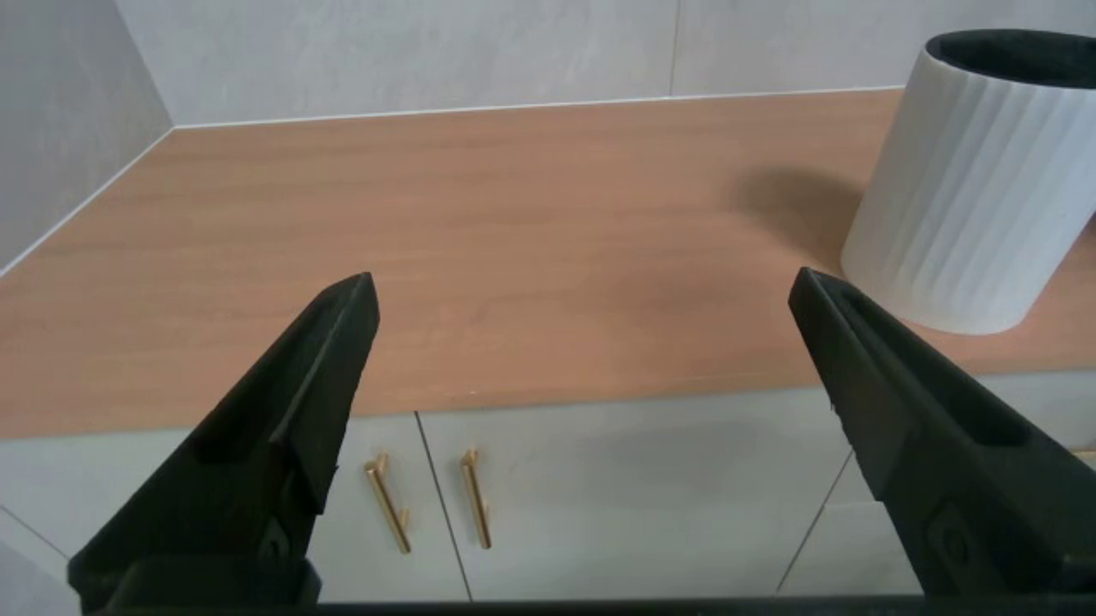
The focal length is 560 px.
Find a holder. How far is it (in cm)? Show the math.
Location: (976, 189)
Edges: (930, 327), (1045, 32)
Size in the image = √((1045 − 930)² + (327 − 32)²) = 317 px
Actual size ≈ 23.8 cm
Distance = focal length × actual size ÷ size in the image = 560 × 23.8 ÷ 317 = 42.0 cm
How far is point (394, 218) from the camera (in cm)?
62.0
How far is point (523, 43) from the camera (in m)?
0.83
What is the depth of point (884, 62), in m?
0.89
